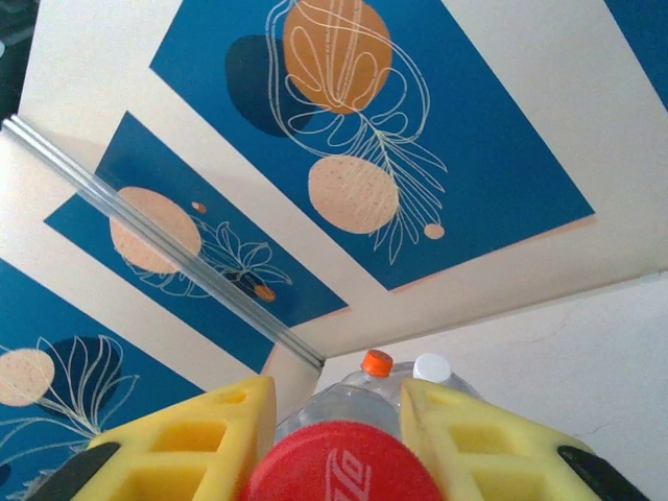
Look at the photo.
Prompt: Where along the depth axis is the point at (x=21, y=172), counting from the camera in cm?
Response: The point at (x=21, y=172) has a depth from the camera of 86.6 cm.

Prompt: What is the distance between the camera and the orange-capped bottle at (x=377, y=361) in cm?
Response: The distance from the camera to the orange-capped bottle at (x=377, y=361) is 41.9 cm.

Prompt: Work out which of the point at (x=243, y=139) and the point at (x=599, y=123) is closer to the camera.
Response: Of the point at (x=243, y=139) and the point at (x=599, y=123), the one in front from the camera's view is the point at (x=599, y=123).

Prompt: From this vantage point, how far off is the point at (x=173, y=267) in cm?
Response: The estimated depth of the point at (x=173, y=267) from the camera is 101.9 cm.

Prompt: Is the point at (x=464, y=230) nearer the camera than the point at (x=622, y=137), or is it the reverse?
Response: Out of the point at (x=464, y=230) and the point at (x=622, y=137), closest to the camera is the point at (x=622, y=137).

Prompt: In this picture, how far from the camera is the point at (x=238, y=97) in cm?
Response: The point at (x=238, y=97) appears at a camera distance of 66.0 cm.

